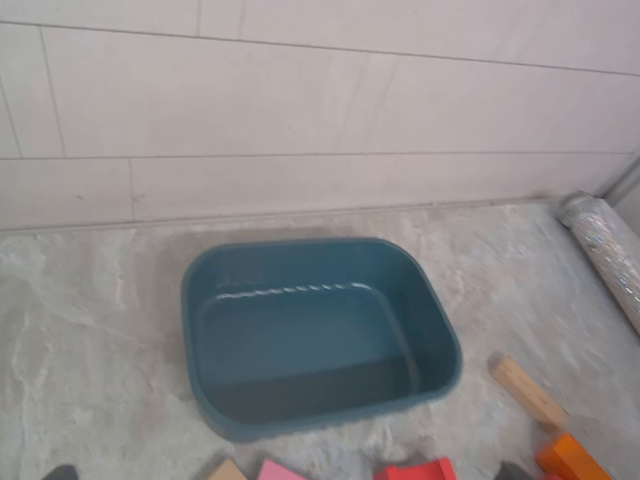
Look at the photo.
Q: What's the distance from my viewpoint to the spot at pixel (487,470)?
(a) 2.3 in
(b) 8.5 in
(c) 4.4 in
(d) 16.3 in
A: (d) 16.3 in
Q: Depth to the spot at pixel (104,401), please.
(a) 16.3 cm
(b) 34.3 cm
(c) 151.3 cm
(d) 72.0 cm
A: (b) 34.3 cm
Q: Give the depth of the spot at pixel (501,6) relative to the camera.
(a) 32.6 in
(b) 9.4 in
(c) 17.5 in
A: (c) 17.5 in
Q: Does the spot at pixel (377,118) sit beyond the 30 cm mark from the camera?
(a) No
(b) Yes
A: (b) Yes
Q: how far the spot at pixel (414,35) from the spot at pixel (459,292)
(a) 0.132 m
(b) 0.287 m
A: (b) 0.287 m
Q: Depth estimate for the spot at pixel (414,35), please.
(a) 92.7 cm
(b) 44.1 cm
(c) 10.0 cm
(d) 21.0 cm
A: (b) 44.1 cm
